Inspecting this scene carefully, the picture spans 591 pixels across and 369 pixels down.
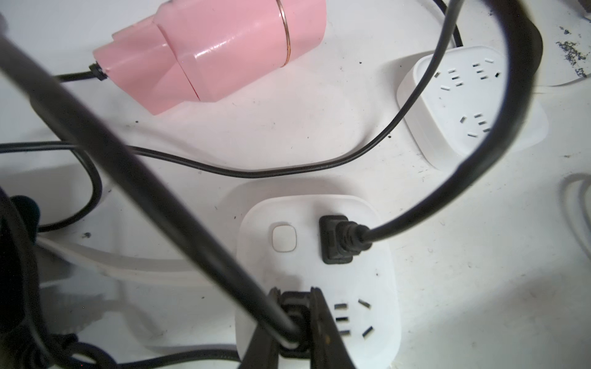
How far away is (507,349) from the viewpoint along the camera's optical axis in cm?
14.6

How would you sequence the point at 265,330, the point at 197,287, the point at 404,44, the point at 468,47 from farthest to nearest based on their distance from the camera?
the point at 404,44 > the point at 468,47 > the point at 197,287 > the point at 265,330

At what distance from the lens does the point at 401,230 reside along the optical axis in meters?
0.072

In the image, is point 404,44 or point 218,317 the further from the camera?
point 404,44

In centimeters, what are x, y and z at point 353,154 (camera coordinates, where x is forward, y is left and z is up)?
(17.6, -5.0, 2.1)

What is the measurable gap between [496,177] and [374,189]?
11.3cm

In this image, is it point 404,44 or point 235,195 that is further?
point 404,44

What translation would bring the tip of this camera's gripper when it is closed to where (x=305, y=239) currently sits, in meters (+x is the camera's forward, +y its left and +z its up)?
(0.035, -0.007, 0.016)

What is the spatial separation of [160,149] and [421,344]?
23.9 centimetres

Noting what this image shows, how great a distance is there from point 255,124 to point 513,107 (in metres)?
0.162

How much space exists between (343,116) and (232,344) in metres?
0.186

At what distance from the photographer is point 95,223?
153 mm

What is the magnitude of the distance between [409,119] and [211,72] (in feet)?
0.544

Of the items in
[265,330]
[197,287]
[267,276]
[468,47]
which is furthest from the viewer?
[468,47]

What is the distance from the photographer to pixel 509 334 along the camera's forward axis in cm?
14.9

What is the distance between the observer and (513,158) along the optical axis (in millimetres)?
189

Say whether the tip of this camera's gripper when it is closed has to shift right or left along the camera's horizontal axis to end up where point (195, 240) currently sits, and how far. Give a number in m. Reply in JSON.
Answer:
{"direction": "left", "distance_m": 0.020}

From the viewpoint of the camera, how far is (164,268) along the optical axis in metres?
0.148

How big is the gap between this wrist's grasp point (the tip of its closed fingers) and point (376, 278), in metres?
0.060

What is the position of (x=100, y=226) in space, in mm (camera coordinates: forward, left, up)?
(153, 143, -32)

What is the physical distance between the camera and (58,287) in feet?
0.461

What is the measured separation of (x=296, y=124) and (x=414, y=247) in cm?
13.4

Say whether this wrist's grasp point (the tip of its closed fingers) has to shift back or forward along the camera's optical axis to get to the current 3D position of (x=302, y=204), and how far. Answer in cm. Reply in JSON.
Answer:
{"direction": "forward", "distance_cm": 4.2}

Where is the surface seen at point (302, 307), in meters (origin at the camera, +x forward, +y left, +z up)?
(0.081, -0.003, -0.047)

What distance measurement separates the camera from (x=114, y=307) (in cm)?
13.9

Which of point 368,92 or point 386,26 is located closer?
point 368,92

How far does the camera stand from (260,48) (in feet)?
0.501
